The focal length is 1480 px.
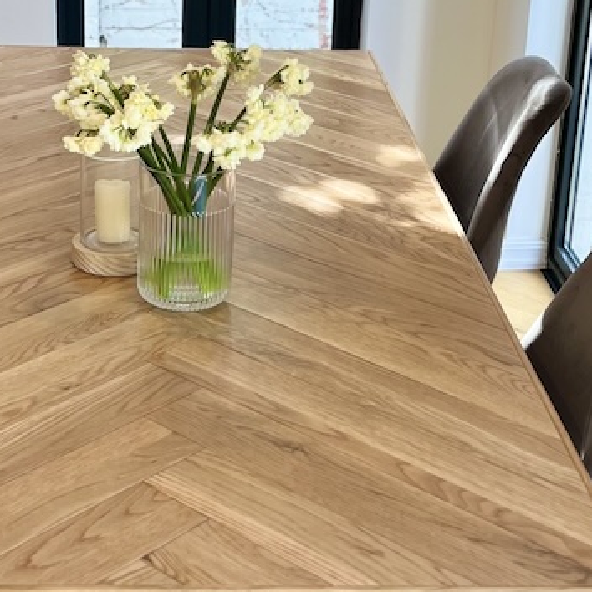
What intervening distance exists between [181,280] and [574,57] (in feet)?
7.93

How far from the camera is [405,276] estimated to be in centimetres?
237

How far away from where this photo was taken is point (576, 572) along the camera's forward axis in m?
1.58

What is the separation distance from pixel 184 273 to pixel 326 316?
0.72ft

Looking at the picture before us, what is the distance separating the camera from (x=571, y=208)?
14.5 ft

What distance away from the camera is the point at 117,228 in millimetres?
2344

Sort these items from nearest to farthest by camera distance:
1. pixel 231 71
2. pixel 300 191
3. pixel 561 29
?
pixel 231 71 < pixel 300 191 < pixel 561 29

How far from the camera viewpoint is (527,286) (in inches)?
173

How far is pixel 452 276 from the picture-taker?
2.38 m

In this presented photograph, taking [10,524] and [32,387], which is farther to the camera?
[32,387]

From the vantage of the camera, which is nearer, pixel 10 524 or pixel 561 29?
pixel 10 524

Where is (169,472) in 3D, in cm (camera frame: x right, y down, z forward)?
(-15, 21, 173)

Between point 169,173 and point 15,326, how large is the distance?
1.03ft

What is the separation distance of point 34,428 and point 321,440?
0.36 m

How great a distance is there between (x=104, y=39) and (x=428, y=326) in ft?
9.75

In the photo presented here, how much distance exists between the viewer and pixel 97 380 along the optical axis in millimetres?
1953

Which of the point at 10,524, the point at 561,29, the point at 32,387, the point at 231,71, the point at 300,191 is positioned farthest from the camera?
the point at 561,29

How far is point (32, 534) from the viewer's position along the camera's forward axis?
1.58m

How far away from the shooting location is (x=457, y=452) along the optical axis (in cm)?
181

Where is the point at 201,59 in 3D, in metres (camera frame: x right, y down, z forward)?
(-0.23, -0.57, 3.60)

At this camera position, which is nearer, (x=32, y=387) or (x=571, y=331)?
(x=32, y=387)

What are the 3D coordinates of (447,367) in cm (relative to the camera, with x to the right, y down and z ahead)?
(21, 10, 205)

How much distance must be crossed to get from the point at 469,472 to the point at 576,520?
147 mm
